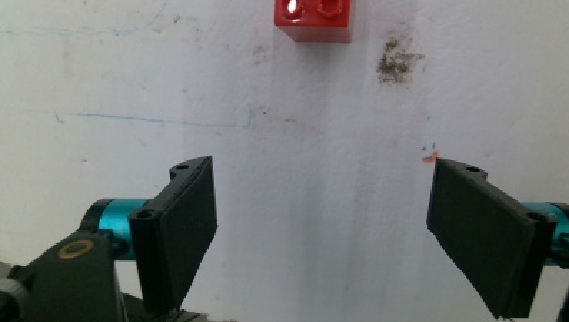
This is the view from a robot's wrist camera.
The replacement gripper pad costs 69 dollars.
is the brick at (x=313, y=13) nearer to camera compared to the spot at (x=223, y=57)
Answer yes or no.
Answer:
Yes.
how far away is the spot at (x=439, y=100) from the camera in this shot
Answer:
15.4 centimeters.
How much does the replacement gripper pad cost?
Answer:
The replacement gripper pad costs 69 dollars.
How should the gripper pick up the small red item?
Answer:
Grip it gently by opposite sides
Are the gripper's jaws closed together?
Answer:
No, they are apart.
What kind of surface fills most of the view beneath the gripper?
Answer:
A scuffed, whitish flat surface
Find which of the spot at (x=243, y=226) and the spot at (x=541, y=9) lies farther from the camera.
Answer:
The spot at (x=243, y=226).
